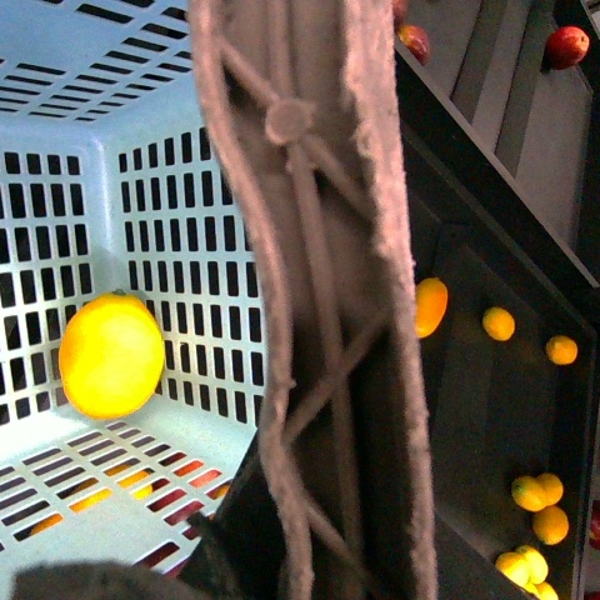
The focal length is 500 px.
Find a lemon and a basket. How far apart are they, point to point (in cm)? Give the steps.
Lemon: pixel (111, 356), depth ≈ 29.9 cm
Basket: pixel (36, 175), depth ≈ 31.1 cm
Difference across the image ≈ 12.3 cm
Depth difference = 31.1 - 29.9 = 1.2 cm
Total distance = sqrt(difference across the image^2 + depth difference^2) = sqrt(12.3^2 + 1.2^2) = 12.4 cm
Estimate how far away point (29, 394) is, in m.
0.310
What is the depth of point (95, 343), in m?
0.297
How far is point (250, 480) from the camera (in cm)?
8.6
